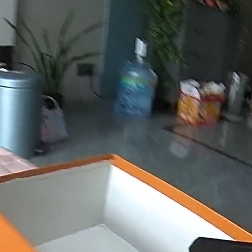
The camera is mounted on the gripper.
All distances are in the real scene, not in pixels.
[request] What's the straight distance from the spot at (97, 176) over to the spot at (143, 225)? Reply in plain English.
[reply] Roughly 0.09 m in a straight line.
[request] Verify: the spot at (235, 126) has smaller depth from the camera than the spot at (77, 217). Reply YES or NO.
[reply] NO
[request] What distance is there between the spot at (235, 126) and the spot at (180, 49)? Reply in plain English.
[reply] It comes to 0.83 m.
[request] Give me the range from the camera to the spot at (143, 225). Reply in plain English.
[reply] Looks like 0.45 m.
